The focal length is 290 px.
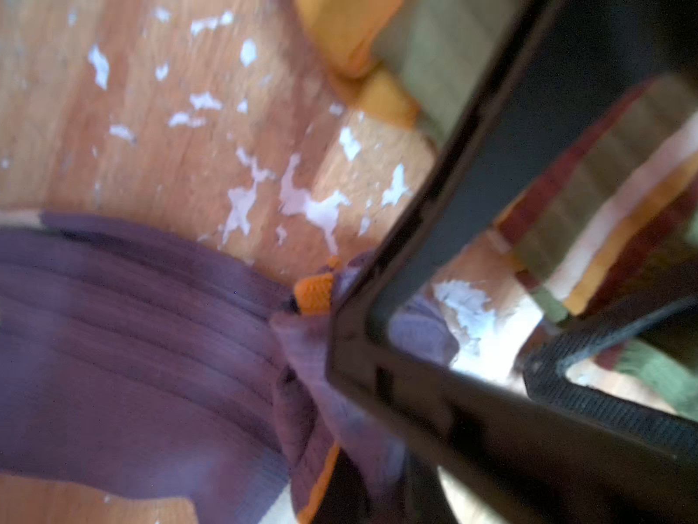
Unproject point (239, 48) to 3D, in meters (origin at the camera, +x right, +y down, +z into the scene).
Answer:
(-0.037, -0.069, 0.103)

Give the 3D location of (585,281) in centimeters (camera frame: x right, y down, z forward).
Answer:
(8.8, 0.7, 10.1)

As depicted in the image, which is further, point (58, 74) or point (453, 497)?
point (453, 497)

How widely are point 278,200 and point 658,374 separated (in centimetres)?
16.3

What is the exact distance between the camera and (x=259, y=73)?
10.4 centimetres

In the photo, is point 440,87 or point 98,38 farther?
point 98,38

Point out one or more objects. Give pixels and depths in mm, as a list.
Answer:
- purple sock (113, 339): 118 mm

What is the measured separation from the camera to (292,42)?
0.334 feet

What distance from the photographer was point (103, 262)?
113mm

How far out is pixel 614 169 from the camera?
0.093 m

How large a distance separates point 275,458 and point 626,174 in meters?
0.165

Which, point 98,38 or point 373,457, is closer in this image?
point 373,457

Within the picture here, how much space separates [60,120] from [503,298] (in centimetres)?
17.1

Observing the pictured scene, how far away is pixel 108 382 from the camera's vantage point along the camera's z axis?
120 millimetres

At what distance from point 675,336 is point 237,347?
15.9 centimetres

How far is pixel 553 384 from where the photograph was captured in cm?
10.4

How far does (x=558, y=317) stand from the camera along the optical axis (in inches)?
4.24

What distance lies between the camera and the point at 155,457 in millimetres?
124
